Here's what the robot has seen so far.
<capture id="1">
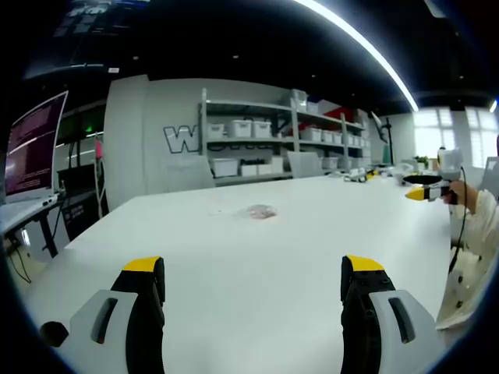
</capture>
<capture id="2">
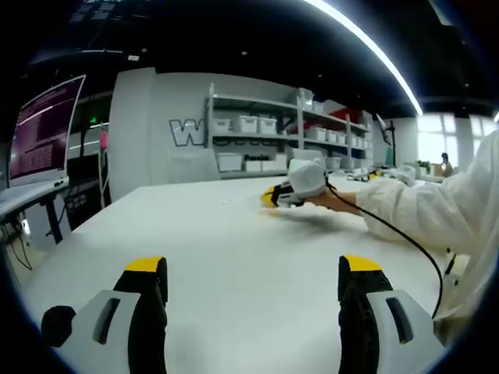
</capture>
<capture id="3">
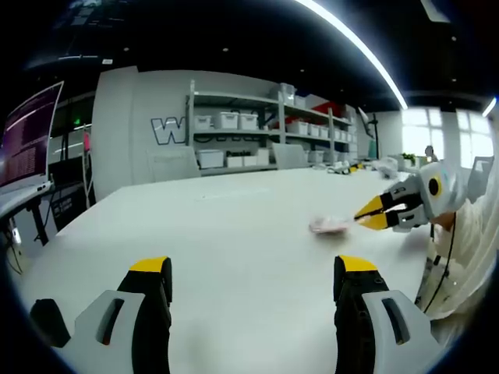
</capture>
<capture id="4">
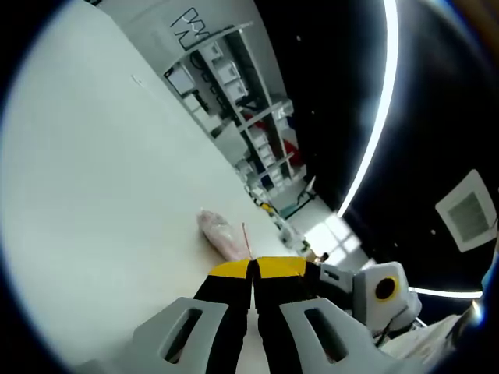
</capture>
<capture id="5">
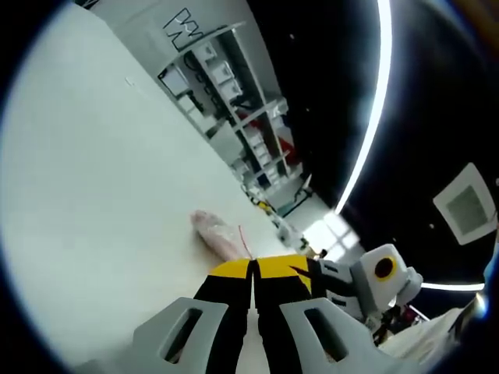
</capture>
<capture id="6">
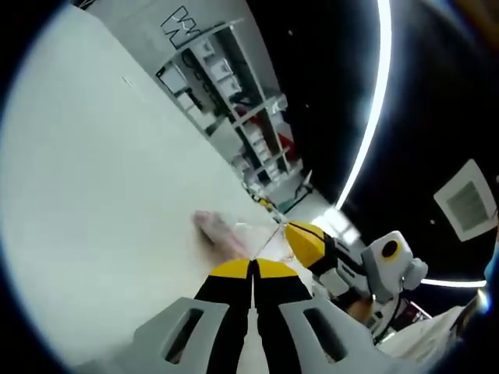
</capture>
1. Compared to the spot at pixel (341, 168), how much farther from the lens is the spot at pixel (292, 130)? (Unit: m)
0.612
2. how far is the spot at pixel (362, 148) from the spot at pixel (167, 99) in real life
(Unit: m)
2.733
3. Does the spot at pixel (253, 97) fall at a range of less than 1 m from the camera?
no
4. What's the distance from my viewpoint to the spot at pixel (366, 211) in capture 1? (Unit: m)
0.433
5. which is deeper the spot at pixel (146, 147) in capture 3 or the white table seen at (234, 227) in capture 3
spot at pixel (146, 147) in capture 3
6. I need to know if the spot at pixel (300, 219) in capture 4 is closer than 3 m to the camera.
no
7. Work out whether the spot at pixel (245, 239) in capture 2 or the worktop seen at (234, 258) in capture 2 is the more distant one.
spot at pixel (245, 239) in capture 2
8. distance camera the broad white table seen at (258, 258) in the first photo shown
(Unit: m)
0.266
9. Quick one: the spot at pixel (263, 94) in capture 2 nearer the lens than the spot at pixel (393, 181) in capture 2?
no
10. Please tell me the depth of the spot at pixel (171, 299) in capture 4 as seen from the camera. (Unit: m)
0.078
